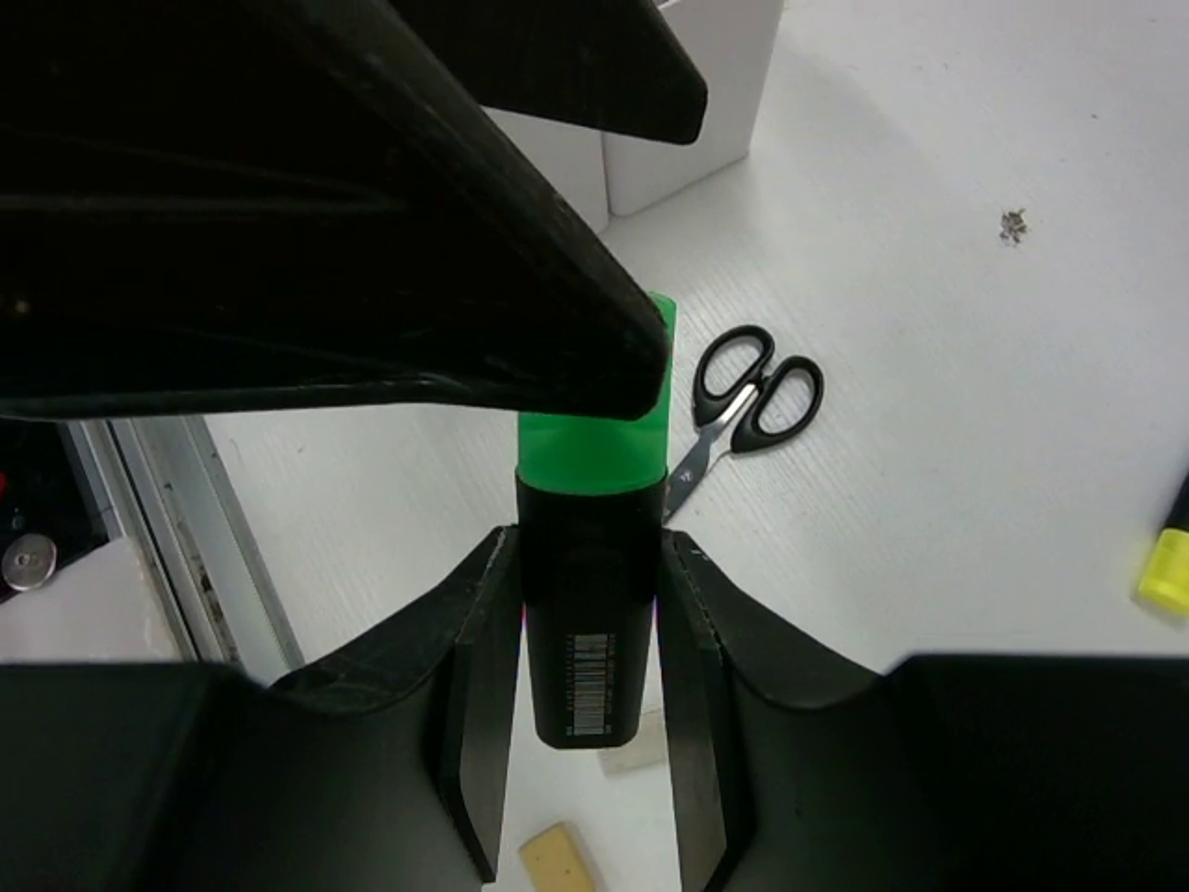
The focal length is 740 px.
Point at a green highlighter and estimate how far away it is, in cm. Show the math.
Location: (591, 474)
Edge pixels: (522, 556), (658, 560)
Span in pixels = √((658 - 522)² + (560 - 556)²) = 136 px
Real span ≈ 2.3 cm
Depth = focal length · real span / span in pixels = 740 · 2.3 / 136 = 12.5 cm
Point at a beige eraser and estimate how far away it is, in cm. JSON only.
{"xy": [550, 855], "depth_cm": 31.8}
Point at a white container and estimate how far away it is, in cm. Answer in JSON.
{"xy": [729, 36], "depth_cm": 31.9}
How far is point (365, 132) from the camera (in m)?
0.066
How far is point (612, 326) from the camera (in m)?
0.082
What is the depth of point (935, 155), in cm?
40.7
